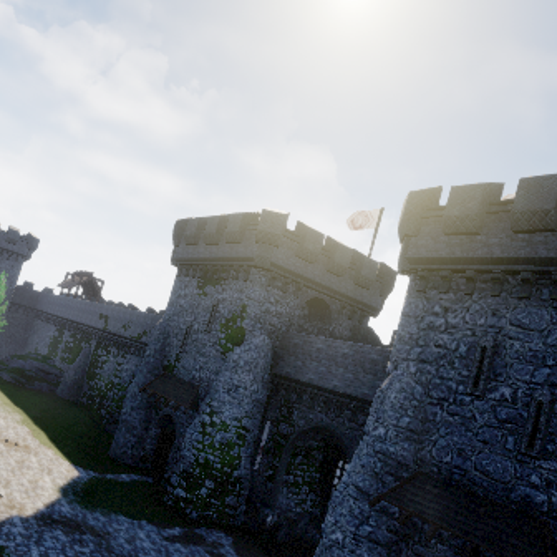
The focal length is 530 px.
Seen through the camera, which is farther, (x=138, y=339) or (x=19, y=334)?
(x=19, y=334)

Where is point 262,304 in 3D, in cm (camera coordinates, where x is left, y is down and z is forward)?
(103, 159, 3027)

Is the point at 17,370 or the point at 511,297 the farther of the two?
the point at 17,370

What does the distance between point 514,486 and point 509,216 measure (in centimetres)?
898

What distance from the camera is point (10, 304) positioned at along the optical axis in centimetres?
6999

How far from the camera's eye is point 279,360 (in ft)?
101

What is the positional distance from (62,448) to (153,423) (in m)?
5.85

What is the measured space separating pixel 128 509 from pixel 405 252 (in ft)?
58.1

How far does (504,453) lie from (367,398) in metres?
8.52

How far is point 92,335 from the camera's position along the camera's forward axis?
53.7 meters

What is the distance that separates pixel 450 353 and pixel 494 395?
88.4 inches

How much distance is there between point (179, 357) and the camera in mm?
33558

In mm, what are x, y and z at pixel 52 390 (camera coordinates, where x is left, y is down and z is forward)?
(23599, 11759, 52349)

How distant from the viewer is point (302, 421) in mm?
28461

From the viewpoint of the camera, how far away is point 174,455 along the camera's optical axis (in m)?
30.4

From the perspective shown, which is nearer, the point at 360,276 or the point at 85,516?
the point at 85,516

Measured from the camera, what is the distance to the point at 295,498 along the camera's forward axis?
29.2 metres

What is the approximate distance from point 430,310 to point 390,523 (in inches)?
314

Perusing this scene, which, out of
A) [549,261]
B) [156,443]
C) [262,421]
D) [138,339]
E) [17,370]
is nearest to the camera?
[549,261]

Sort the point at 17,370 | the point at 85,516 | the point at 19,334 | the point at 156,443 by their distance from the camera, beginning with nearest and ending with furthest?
the point at 85,516
the point at 156,443
the point at 17,370
the point at 19,334

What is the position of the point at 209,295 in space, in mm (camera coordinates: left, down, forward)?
(4472, 1231, 33217)

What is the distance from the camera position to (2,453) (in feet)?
86.0

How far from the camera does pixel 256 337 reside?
29716mm
